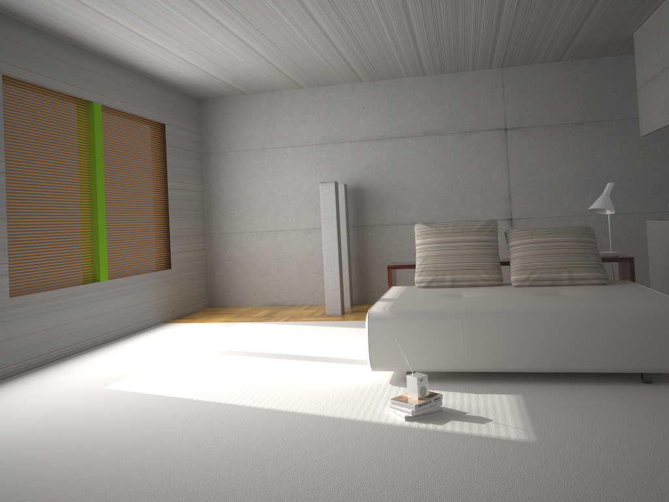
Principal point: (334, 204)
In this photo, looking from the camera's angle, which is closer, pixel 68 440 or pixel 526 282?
pixel 68 440

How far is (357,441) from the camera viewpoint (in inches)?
121

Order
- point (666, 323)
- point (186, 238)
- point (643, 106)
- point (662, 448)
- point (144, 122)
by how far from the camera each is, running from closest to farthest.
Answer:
1. point (662, 448)
2. point (666, 323)
3. point (643, 106)
4. point (144, 122)
5. point (186, 238)

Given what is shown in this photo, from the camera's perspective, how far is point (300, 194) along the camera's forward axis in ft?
27.6

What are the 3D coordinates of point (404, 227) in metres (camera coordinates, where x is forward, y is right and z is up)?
(8.08, 0.97, -0.31)

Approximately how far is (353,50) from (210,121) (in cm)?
301

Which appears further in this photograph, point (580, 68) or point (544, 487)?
point (580, 68)

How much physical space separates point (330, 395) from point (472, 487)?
156 cm

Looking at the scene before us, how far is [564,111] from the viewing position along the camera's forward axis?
301 inches

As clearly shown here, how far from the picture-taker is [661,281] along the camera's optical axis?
6.19m

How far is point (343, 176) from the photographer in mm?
8278

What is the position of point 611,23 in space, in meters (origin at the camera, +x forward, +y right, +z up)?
(6.20, 2.97, 1.94)

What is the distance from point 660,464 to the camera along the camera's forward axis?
8.57 feet

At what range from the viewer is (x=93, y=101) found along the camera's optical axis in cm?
623

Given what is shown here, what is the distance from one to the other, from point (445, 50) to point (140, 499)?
18.9ft

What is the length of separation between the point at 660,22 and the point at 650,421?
4276 millimetres

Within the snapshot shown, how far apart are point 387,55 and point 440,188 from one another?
2.04 m

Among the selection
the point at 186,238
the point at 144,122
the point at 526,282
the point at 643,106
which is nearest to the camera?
the point at 526,282

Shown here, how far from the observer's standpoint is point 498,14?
226 inches

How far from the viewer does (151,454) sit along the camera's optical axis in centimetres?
303

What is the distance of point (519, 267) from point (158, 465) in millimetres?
3439

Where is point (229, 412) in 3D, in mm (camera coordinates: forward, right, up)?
(3652, -663, -1315)

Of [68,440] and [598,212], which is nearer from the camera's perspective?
[68,440]
